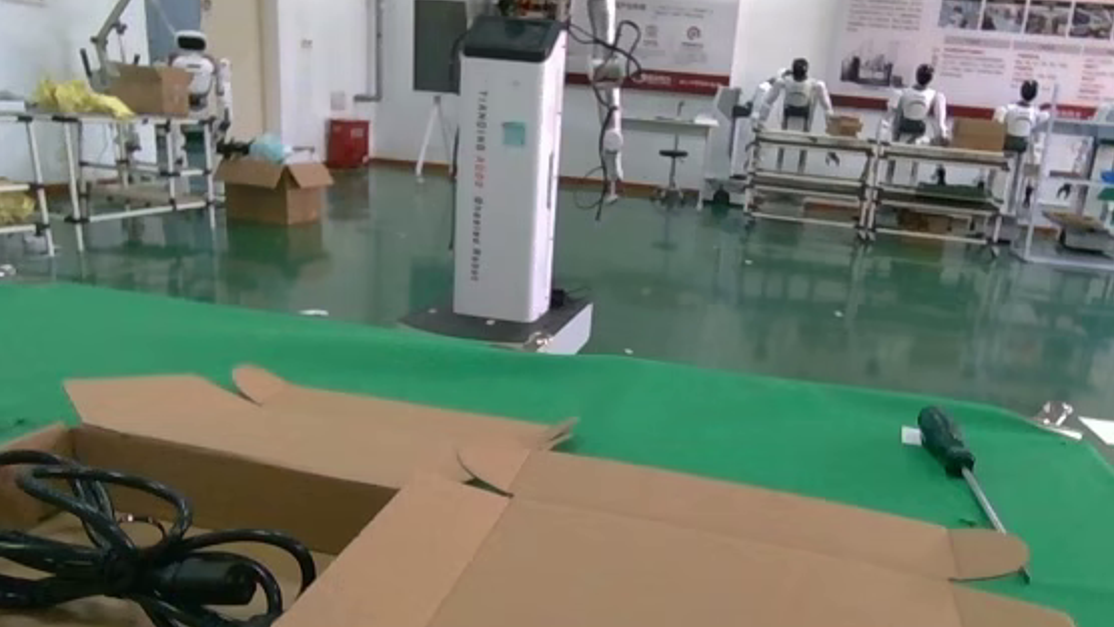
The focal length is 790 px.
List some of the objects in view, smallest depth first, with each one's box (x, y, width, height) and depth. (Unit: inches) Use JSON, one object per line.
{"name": "screwdriver", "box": [918, 407, 90, 126], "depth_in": 25.8}
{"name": "yellow plastic bag", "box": [34, 78, 100, 42], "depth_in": 152.1}
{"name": "brown cardboard box", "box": [108, 64, 82, 52], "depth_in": 174.5}
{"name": "white robot", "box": [168, 30, 64, 106], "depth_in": 192.4}
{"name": "brown cardboard box", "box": [218, 158, 115, 66], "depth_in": 197.9}
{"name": "brown cardboard box", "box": [952, 118, 54, 34], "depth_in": 227.1}
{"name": "white robot", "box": [884, 64, 66, 80], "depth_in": 229.1}
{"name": "white robot", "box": [753, 58, 78, 114], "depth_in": 235.7}
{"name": "brown cardboard box", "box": [825, 112, 39, 24], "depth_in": 236.9}
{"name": "red box", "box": [327, 120, 44, 48], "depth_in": 258.3}

